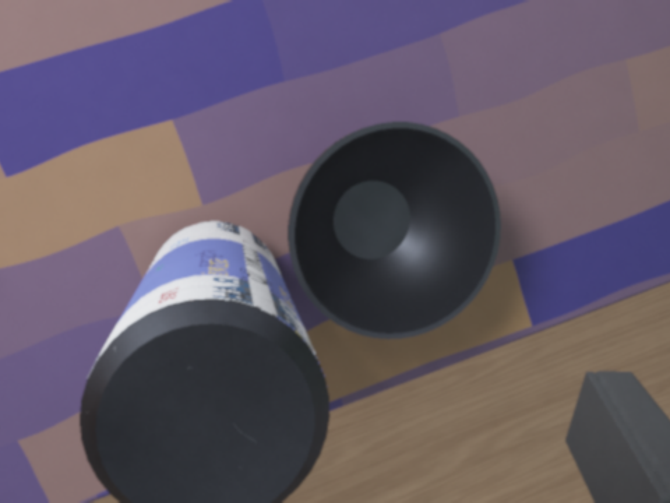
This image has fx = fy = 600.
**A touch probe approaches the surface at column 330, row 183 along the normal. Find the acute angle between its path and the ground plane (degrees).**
42°

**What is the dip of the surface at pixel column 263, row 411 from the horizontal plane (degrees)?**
0°

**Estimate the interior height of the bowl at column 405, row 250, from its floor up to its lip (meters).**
0.039m

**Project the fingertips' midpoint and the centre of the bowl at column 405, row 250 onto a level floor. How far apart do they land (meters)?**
0.054m

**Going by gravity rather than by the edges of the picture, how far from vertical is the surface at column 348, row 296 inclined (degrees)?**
31°

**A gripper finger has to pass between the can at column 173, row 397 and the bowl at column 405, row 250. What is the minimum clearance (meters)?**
0.005m

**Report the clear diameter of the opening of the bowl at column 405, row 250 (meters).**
0.077m

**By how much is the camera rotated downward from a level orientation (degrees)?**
75°

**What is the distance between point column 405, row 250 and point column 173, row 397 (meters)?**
0.157m

